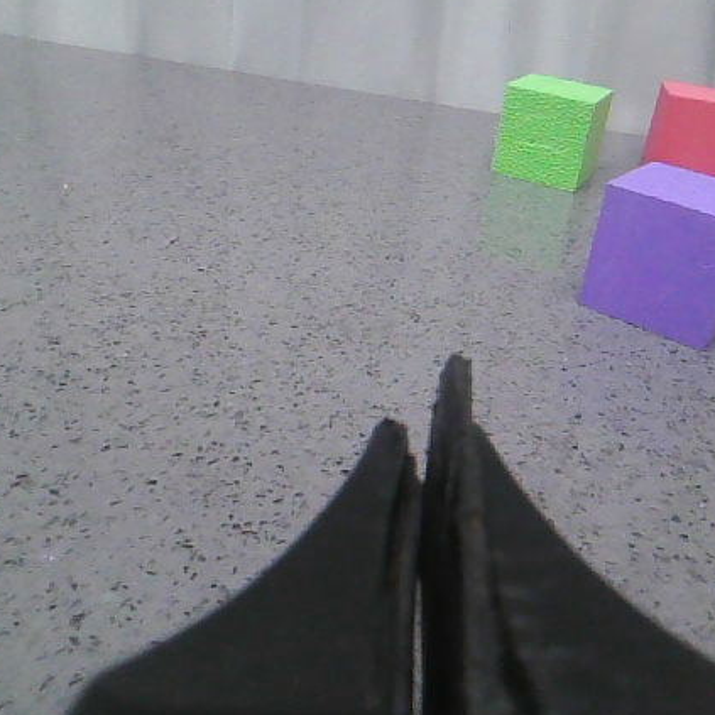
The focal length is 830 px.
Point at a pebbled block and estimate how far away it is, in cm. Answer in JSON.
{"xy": [555, 119], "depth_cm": 53.5}
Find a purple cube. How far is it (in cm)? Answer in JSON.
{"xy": [678, 237], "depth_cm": 34.8}
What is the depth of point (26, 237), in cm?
36.7
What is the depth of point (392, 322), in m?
0.342
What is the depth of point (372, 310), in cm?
34.9
